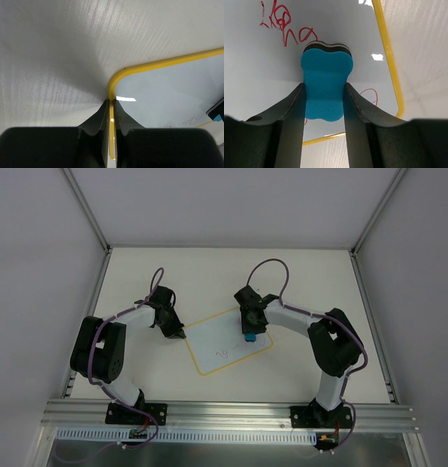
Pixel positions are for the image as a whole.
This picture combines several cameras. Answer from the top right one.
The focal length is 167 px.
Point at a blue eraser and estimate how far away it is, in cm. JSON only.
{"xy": [326, 78], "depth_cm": 14.3}
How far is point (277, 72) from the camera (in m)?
0.161
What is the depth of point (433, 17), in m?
0.134
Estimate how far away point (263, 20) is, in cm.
13.8
